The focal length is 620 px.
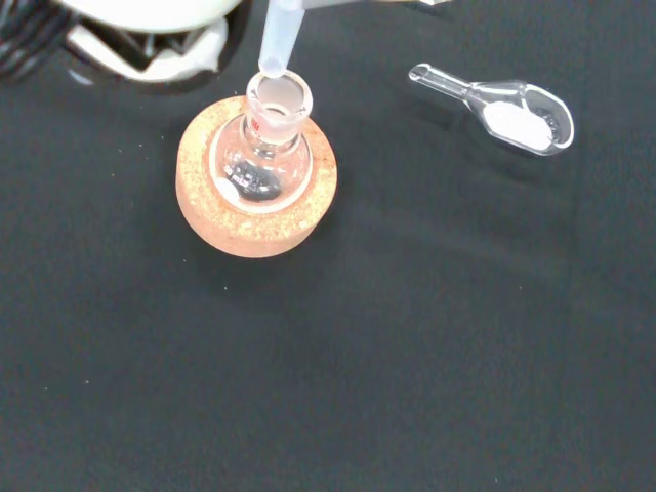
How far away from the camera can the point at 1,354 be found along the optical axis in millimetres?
280

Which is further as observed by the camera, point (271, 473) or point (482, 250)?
point (482, 250)

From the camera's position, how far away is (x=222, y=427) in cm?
29.5

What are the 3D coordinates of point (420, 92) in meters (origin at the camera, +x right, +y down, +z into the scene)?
(0.055, -0.095, 0.385)

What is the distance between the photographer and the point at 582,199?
1.290 ft

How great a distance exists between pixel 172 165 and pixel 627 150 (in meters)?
0.292

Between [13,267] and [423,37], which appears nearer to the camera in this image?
[13,267]

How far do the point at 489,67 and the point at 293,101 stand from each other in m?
0.196

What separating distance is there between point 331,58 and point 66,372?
0.742 ft

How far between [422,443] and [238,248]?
0.445 feet

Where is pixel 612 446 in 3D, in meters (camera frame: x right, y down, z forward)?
(0.154, 0.110, 0.347)

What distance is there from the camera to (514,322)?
1.161 ft

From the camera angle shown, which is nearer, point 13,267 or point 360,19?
point 13,267

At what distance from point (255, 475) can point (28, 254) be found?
0.486 feet

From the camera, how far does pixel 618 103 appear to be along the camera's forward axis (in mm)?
426

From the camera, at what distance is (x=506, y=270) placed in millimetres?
363

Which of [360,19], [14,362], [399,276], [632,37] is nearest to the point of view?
[14,362]

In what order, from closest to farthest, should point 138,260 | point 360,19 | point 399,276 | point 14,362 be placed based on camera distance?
point 14,362 → point 138,260 → point 399,276 → point 360,19

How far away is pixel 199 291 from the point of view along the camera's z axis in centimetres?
31.2

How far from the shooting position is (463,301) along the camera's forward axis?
0.349m

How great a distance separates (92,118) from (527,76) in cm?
26.9

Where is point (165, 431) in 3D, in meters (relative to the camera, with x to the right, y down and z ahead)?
(-0.076, 0.084, 0.288)

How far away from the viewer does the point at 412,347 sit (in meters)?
0.333
